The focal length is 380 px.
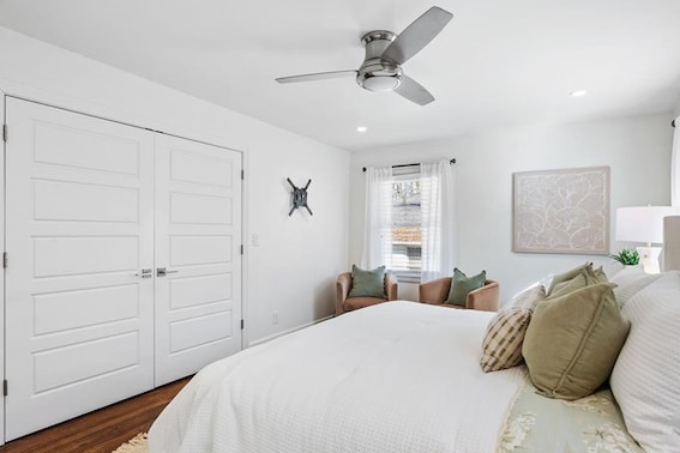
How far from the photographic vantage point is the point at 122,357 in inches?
110

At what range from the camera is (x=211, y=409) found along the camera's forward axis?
1.36m

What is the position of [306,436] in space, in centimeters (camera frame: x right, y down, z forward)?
(-11, 66, 117)

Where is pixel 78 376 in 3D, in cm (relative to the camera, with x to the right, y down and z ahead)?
(-178, 102, 255)

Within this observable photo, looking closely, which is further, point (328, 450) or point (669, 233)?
point (669, 233)

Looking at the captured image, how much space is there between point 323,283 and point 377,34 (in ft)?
11.0

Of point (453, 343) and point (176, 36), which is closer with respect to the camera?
point (453, 343)

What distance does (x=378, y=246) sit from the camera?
16.6 ft

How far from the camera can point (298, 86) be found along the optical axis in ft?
10.0

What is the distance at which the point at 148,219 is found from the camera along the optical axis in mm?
2965

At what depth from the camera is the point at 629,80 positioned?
9.25 feet

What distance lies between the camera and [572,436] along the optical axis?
1.01 m

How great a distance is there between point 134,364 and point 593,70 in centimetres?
399

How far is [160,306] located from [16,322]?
92cm

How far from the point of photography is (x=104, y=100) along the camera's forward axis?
8.87ft

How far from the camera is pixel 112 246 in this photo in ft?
8.97

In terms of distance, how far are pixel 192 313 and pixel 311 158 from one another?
2334 mm

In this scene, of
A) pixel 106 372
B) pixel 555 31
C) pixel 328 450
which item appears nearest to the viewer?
pixel 328 450

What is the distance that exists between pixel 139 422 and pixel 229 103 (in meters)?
2.64

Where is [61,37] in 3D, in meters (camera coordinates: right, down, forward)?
(-1.69, -1.15, 2.35)

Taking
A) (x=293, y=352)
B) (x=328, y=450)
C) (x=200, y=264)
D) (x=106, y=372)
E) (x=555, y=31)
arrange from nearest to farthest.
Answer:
(x=328, y=450) < (x=293, y=352) < (x=555, y=31) < (x=106, y=372) < (x=200, y=264)

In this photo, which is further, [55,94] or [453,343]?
[55,94]

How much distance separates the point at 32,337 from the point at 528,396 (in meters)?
2.78
